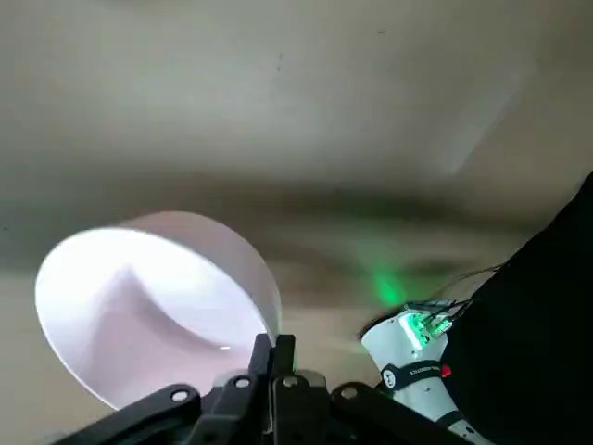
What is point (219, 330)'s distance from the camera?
0.214 m

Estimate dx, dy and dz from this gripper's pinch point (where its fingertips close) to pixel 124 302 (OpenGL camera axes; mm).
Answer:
(-89, 10, -45)

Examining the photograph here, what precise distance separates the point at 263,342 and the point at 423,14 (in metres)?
0.359

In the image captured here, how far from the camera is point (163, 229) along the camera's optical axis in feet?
0.471

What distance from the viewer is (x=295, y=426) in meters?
0.082

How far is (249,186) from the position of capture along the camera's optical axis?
17.63 inches

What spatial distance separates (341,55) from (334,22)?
0.106ft

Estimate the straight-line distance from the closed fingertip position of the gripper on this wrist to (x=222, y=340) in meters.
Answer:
0.073

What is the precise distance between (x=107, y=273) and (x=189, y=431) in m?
0.132

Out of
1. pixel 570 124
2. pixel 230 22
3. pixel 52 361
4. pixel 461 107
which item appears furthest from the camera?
pixel 52 361

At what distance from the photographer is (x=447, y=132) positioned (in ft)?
1.552

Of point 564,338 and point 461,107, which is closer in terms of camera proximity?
point 461,107

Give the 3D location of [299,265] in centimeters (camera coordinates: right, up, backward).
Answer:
(0.3, -6.8, -59.3)

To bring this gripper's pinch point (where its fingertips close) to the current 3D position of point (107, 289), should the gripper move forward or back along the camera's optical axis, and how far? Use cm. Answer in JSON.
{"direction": "forward", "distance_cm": 3.4}

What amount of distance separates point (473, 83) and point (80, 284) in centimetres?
45.3

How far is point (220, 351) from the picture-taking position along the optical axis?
217mm

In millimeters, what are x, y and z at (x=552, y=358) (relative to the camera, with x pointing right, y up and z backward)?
(481, -253, -671)

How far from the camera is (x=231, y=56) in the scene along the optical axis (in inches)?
13.06

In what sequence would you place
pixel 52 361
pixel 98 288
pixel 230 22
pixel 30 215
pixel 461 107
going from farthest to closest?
pixel 52 361 > pixel 461 107 > pixel 30 215 > pixel 230 22 > pixel 98 288

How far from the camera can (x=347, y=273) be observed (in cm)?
64.9

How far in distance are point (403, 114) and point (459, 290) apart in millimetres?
554

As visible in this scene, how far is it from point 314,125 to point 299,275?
287 mm

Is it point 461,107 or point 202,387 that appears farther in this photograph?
point 461,107

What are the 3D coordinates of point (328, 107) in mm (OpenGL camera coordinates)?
(34, 130, -398)

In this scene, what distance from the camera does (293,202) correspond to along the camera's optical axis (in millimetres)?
487

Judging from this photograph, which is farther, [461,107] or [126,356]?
[461,107]

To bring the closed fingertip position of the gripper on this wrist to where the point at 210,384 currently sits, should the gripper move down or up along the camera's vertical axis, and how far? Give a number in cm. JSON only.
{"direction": "down", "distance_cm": 3.6}
